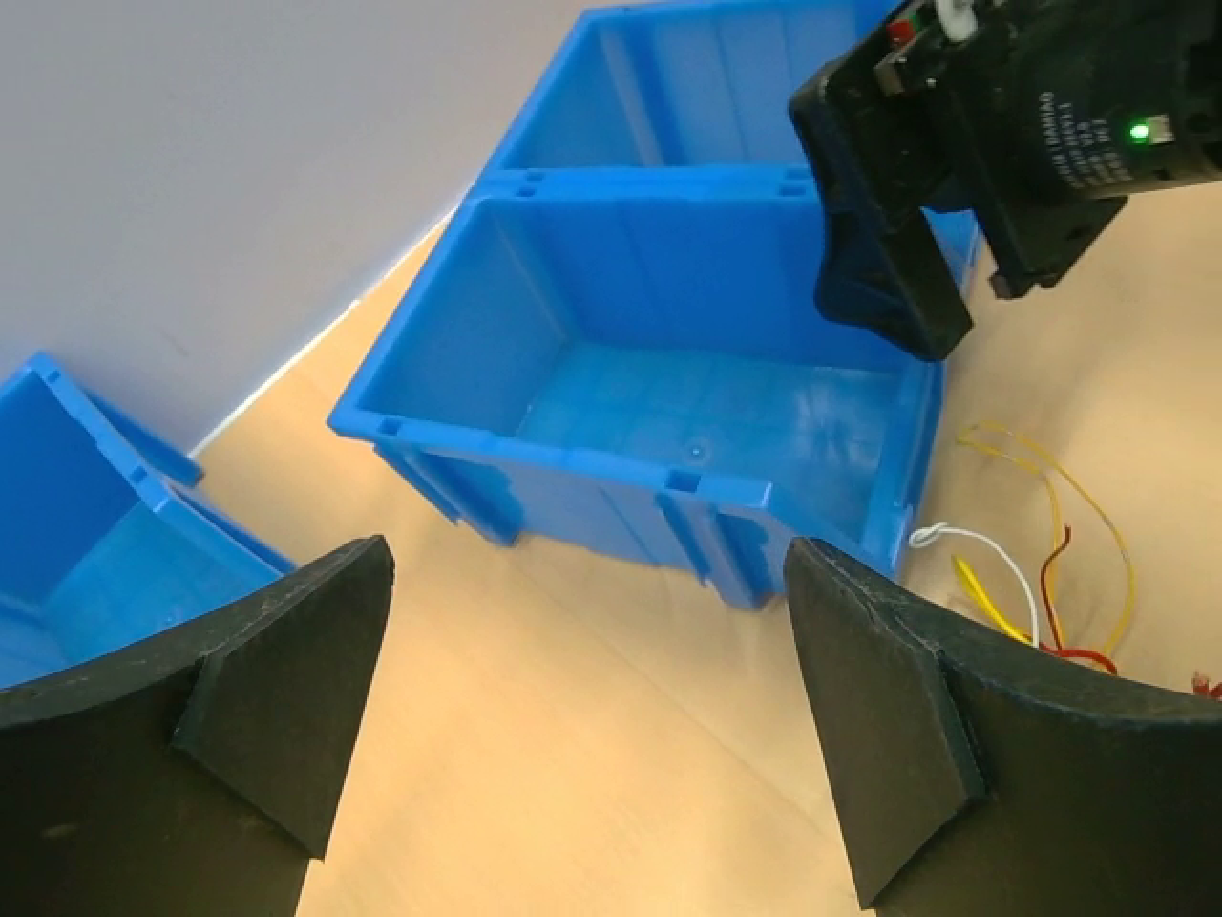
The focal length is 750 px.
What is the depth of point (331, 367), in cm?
53.1
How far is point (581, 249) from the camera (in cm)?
38.9
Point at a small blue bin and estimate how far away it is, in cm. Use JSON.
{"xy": [608, 371], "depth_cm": 43.8}
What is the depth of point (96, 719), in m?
0.07
